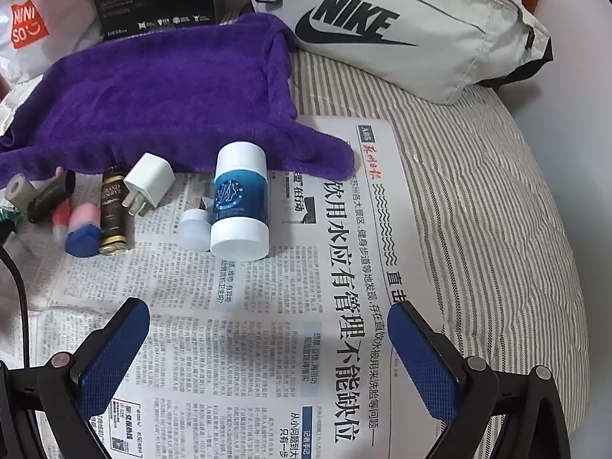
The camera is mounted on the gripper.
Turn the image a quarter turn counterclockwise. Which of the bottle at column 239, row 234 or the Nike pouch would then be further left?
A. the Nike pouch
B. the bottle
A. the Nike pouch
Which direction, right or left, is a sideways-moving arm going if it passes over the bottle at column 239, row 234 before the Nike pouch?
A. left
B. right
B. right
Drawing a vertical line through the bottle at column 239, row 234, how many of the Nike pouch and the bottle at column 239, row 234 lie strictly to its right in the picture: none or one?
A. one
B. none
A. one
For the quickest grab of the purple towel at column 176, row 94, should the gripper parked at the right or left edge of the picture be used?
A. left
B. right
A. left
